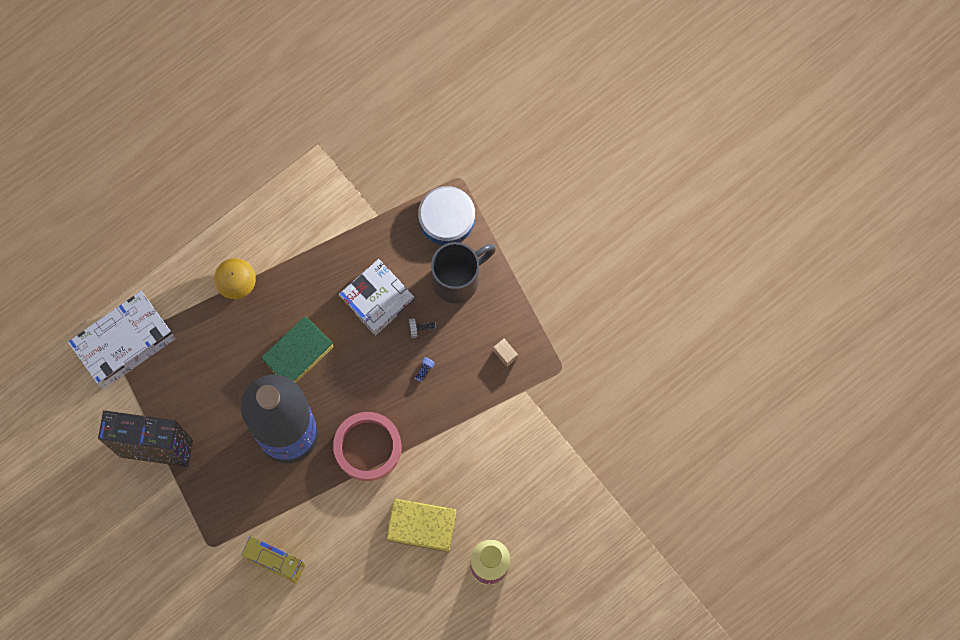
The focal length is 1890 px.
In this picture, how far from the camera is the box at <273, 559>? -> 2.66 m
Estimate the distance from the camera to point <129, 351>. -> 2.75 m
Depth estimate for the bottle at <279, 418>, please. -> 2.52 m
Depth reading at the sponge at <421, 525>? -> 2.73 m
How far does point <405, 537> lie from the point of view of this shot? -> 2.73 m
Point <457, 206> or point <9, 302>: which one is farther away from the camera? -> point <9, 302>
Range to point <434, 514>? -> 2.73 m
